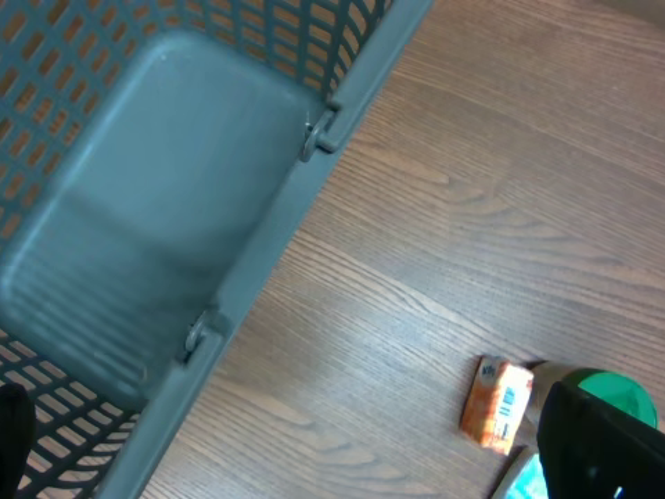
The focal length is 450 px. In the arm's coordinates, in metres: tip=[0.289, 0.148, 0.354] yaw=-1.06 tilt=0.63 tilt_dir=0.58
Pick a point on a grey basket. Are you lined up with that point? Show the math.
Grey basket: at (72, 185)
Going straight down, the gripper lands at: (288, 348)
Offset right in the image ≈ -0.223 m
Offset up in the image ≈ 0.163 m
Image right, in the arm's axes = (cos(yaw), sin(yaw)) = (cos(-1.06), sin(-1.06)) = (0.489, -0.872)
Image up, in the arm's axes = (-sin(yaw), cos(yaw)) = (0.872, 0.489)
Move = offset right * image right + offset up * image up = -0.223 * (0.489, -0.872) + 0.163 * (0.872, 0.489) = (0.033, 0.274) m
Goal = tip + move = (0.289, 0.148) + (0.033, 0.274) = (0.322, 0.422) m
Length of the move = sqrt(0.033^2 + 0.274^2) = 0.276 m
Lined up (within 0.02 m)? 0.276 >= 0.02, so no
